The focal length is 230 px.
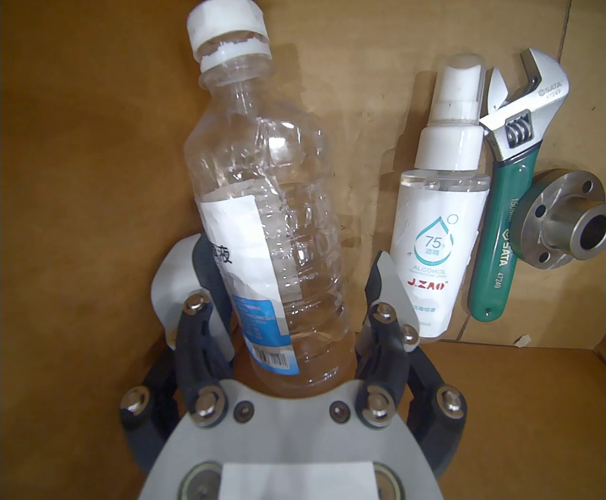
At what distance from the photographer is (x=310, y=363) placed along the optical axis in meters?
0.113

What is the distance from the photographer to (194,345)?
0.247 ft

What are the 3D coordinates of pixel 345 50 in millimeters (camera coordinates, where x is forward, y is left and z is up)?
(109, -26, 101)

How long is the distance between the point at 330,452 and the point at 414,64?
6.27 inches

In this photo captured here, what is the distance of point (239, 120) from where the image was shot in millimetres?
80

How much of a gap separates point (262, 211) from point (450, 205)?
0.095 m

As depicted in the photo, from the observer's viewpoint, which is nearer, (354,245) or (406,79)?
(406,79)

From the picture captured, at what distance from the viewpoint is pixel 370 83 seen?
0.113 metres

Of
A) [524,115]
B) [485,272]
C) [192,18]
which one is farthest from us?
[485,272]

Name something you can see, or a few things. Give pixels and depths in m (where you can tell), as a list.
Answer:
- green-handled wrench (512, 190): 0.121 m
- clear plastic bottle (265, 213)
- metal flange (563, 220)
- white spray bottle (439, 227): 0.117 m

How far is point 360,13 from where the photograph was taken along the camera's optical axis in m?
0.101

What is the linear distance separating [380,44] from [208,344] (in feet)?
0.512

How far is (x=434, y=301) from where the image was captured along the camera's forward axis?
0.133 metres

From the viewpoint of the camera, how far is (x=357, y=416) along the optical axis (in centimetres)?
5.7

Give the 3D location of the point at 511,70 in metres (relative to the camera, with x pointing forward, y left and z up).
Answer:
(0.098, -0.107, 0.090)

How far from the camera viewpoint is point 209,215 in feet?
0.299

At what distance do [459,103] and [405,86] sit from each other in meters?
0.028
